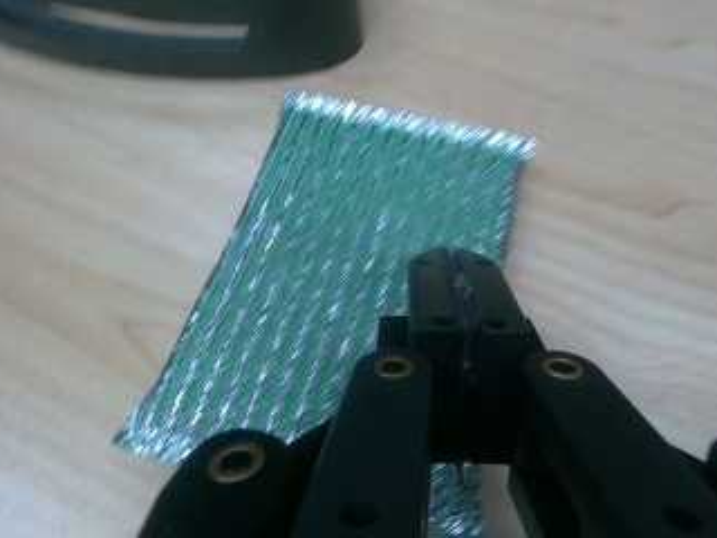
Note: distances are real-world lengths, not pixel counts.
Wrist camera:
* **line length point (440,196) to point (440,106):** 4.7 centimetres
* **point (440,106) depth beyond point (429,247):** 3.3 centimetres
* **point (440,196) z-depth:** 17.4 centimetres
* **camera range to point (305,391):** 14.4 centimetres
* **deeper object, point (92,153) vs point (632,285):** point (92,153)
